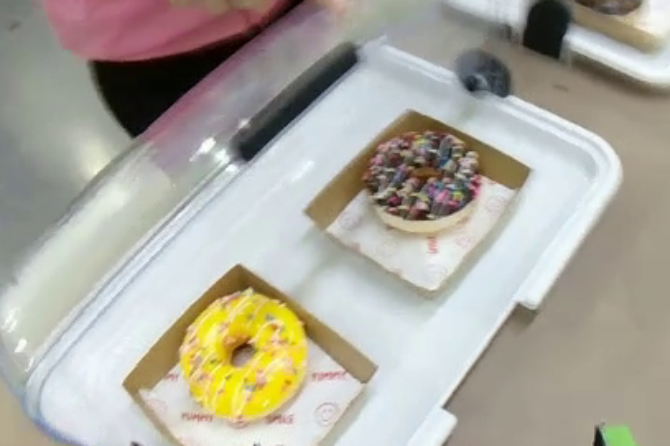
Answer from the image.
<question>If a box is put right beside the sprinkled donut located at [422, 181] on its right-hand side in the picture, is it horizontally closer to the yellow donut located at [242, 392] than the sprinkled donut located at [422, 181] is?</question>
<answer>No</answer>
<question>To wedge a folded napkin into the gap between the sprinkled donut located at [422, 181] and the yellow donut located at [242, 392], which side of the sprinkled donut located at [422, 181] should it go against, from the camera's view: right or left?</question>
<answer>Left</answer>
